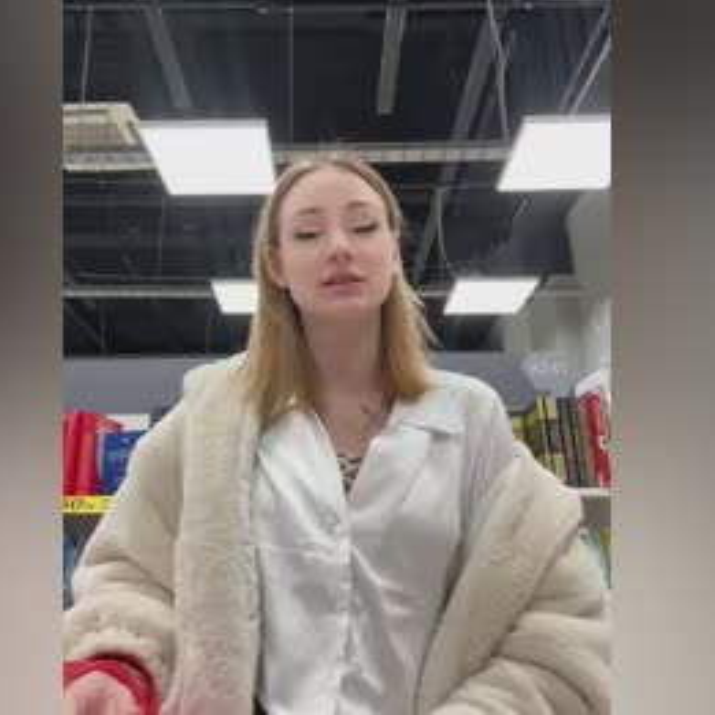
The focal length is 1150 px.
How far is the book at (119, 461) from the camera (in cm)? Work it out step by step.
Edges: (131, 430), (101, 494)
Actual size ≈ 13.5 cm
Size in the image = √((131 − 101)² + (494 − 430)²) = 71 px
Distance = focal length × actual size / size in the image = 1150 × 13.5 / 71 = 218.7 cm
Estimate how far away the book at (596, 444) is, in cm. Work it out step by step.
Edges: (590, 391), (609, 487)
Actual size ≈ 19.7 cm
Size in the image = √((609 − 590)² + (487 − 391)²) = 98 px
Distance = focal length × actual size / size in the image = 1150 × 19.7 / 98 = 231.2 cm
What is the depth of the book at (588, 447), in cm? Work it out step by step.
Edges: (582, 395), (595, 486)
Actual size ≈ 18.7 cm
Size in the image = √((595 − 582)² + (486 − 395)²) = 92 px
Distance = focal length × actual size / size in the image = 1150 × 18.7 / 92 = 233.8 cm
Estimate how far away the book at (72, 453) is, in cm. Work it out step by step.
Edges: (72, 411), (66, 495)
Actual size ≈ 16.4 cm
Size in the image = √((72 − 66)² + (495 − 411)²) = 84 px
Distance = focal length × actual size / size in the image = 1150 × 16.4 / 84 = 224.5 cm
